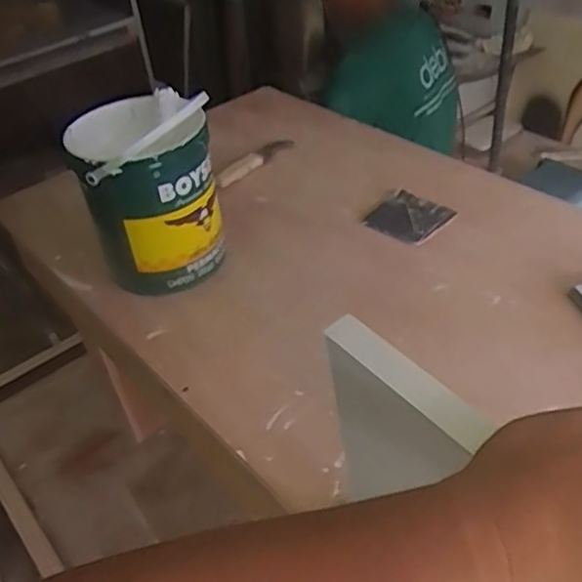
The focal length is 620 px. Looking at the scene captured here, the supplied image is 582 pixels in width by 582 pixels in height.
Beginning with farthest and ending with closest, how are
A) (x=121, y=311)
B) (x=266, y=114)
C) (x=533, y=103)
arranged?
1. (x=533, y=103)
2. (x=266, y=114)
3. (x=121, y=311)

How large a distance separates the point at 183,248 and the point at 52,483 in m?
0.749

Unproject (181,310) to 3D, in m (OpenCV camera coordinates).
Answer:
(-0.139, 0.024, 0.783)

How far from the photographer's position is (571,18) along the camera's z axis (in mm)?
1910

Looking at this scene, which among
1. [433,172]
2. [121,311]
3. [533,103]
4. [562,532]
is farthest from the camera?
[533,103]

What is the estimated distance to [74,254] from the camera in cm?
88.1

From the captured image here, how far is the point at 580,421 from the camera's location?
0.920ft

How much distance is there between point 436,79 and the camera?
1437 millimetres

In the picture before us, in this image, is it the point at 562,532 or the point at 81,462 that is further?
the point at 81,462

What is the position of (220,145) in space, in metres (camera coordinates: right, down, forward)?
(-0.115, -0.237, 1.006)

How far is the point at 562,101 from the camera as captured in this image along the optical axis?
6.589ft

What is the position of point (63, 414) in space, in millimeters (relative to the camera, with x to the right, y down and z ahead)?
(-507, 276, 1385)

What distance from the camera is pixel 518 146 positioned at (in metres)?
2.034

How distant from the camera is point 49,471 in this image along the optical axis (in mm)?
1269

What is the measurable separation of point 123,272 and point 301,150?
417 mm

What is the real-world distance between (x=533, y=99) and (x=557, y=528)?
2.092m

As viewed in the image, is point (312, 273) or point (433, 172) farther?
point (433, 172)

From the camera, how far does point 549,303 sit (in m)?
0.734

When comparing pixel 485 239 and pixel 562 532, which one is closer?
pixel 562 532

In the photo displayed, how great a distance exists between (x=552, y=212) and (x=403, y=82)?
643 mm

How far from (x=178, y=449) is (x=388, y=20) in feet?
3.271

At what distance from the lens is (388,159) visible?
1009 millimetres

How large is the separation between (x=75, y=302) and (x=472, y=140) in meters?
1.518
